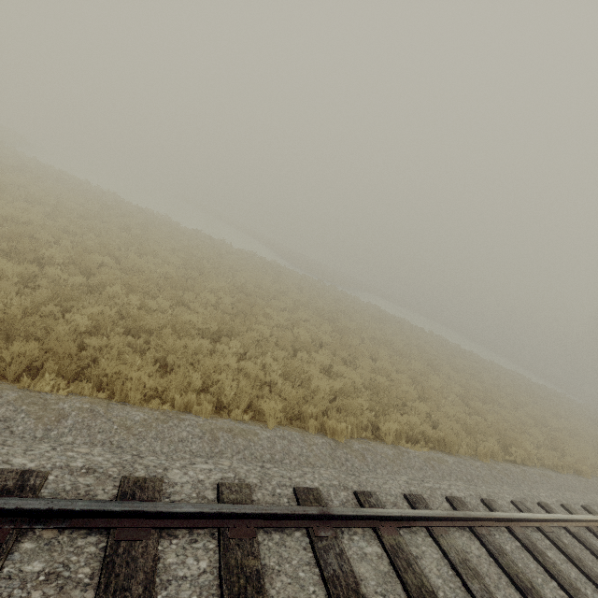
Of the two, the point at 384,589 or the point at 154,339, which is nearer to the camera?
the point at 384,589

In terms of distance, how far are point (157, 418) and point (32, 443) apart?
1.45 metres

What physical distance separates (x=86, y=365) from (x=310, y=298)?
15150 mm

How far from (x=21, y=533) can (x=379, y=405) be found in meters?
8.04

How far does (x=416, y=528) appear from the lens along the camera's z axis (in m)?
4.49

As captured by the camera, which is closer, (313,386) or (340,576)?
(340,576)

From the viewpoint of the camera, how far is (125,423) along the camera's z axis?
412 centimetres

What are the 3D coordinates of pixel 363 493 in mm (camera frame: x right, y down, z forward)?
(982, 2988, 4586)

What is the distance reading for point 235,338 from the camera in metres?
9.27

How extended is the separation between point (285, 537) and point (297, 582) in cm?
44

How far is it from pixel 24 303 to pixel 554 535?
455 inches

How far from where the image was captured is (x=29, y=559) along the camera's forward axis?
2361 mm

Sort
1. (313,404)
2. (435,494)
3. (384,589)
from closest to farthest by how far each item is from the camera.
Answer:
(384,589) < (435,494) < (313,404)

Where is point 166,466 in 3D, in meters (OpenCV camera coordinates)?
(-1.61, 2.04, 3.64)

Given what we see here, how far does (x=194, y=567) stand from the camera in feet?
9.16

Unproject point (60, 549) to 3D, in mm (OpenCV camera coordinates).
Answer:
(-1987, 2088, 2488)

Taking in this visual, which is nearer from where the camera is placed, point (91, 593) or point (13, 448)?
point (91, 593)

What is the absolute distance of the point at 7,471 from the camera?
110 inches

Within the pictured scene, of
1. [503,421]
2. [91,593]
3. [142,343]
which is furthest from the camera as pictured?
[503,421]

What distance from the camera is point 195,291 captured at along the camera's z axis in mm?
11062

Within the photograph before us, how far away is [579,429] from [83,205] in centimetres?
3279

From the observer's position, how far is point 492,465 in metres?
8.09
